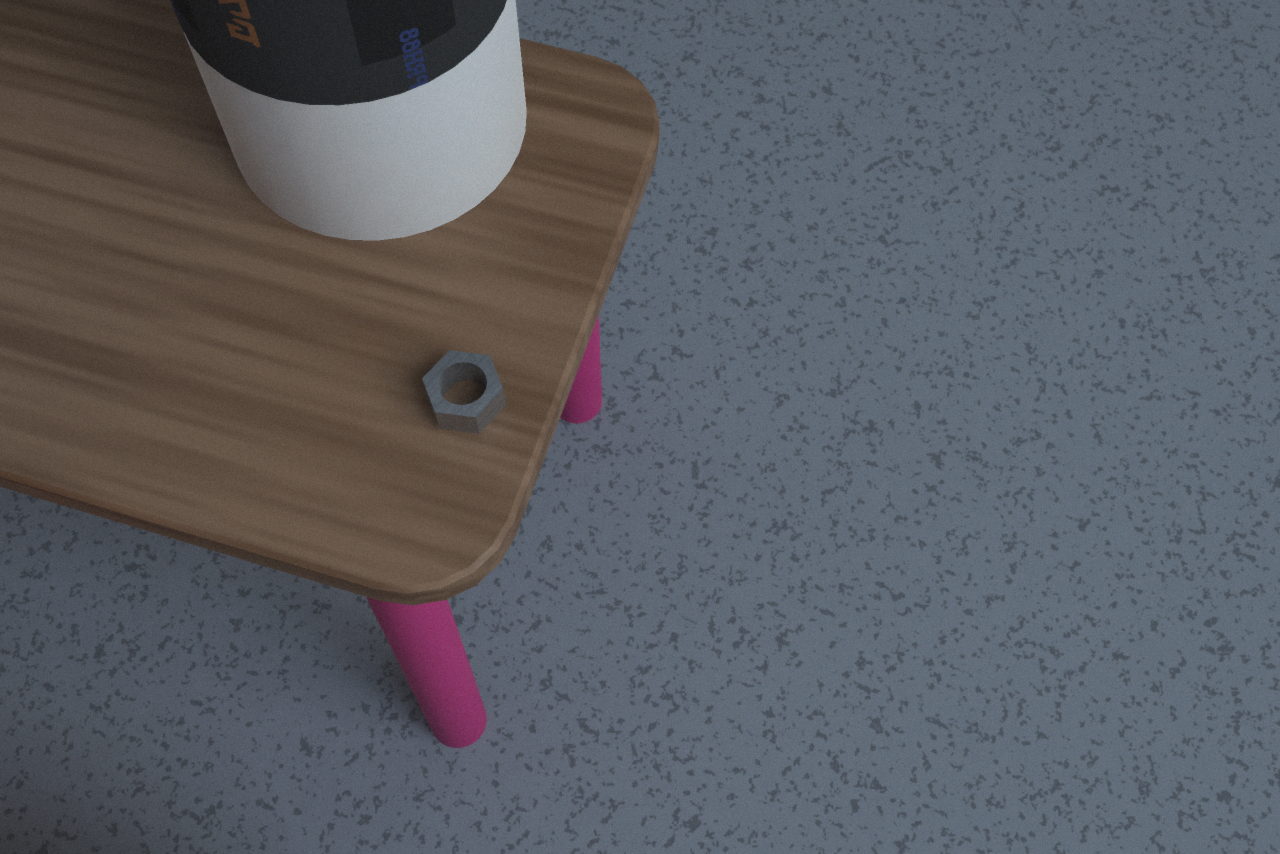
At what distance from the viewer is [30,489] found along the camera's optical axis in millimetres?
248

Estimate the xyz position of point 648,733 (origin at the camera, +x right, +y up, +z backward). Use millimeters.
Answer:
(2, -81, -364)

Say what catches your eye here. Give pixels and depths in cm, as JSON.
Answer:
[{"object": "nut", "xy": [459, 372], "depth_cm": 25.2}]

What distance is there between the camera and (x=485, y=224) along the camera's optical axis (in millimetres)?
271

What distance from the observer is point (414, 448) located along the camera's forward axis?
9.81 inches

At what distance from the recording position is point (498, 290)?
0.868ft

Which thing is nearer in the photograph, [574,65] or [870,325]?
[574,65]

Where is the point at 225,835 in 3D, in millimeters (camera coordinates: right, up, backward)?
(-105, -104, -351)

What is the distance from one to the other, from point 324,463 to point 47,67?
4.46 inches

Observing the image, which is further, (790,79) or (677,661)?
(790,79)

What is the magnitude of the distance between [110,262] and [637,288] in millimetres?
189

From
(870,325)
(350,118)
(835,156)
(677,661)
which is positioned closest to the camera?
(350,118)

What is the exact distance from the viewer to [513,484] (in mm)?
246

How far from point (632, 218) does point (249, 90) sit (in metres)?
0.079

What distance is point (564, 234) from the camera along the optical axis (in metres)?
0.270

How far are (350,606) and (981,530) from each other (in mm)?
177

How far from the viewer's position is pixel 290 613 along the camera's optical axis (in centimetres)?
37.8

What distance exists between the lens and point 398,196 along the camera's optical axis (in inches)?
10.18
